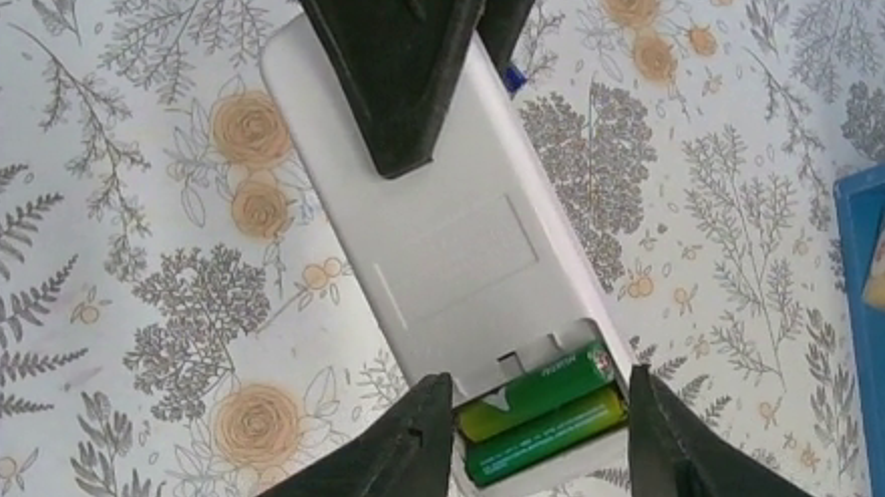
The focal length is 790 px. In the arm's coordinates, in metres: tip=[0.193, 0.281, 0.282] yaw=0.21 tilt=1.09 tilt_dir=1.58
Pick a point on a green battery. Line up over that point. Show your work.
Green battery: at (598, 411)
Going straight down, the gripper lands at: (476, 398)
Offset right in the image ≈ 0.026 m
Offset up in the image ≈ -0.002 m
Image right, in the arm's axes = (cos(yaw), sin(yaw)) = (cos(0.21), sin(0.21)) = (0.978, 0.208)
Image up, in the arm's axes = (-sin(yaw), cos(yaw)) = (-0.208, 0.978)
Move = offset right * image right + offset up * image up = 0.026 * (0.978, 0.208) + (-0.002) * (-0.208, 0.978) = (0.026, 0.003) m
New position = tip + move = (0.193, 0.281) + (0.026, 0.003) = (0.219, 0.284) m
Length of the move = sqrt(0.026^2 + 0.003^2) = 0.026 m
Already lined up (within 0.02 m)? 0.026 >= 0.02, so no
